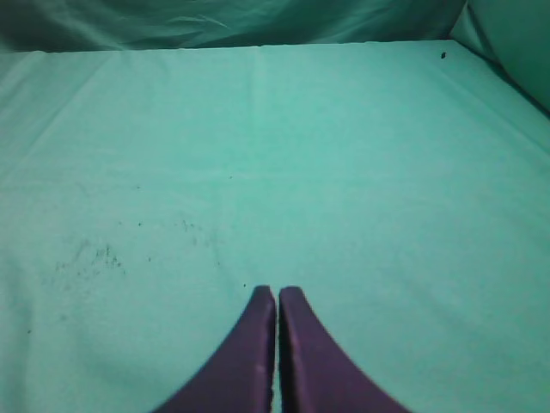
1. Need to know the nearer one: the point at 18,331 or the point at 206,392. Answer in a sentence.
Of the point at 18,331 and the point at 206,392, the camera is closer to the point at 206,392.
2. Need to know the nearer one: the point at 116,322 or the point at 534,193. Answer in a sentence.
Of the point at 116,322 and the point at 534,193, the camera is closer to the point at 116,322.
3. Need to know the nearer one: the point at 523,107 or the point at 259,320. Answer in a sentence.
Of the point at 523,107 and the point at 259,320, the camera is closer to the point at 259,320.
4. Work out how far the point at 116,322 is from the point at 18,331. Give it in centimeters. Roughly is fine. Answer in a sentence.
Taking depth into account, the point at 116,322 and the point at 18,331 are 6cm apart.
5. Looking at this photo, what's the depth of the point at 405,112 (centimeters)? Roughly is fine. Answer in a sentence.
The distance between the camera and the point at 405,112 comes out to 47cm.
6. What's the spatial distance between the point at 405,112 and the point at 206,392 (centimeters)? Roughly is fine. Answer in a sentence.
Between the point at 405,112 and the point at 206,392, the distance is 45cm.
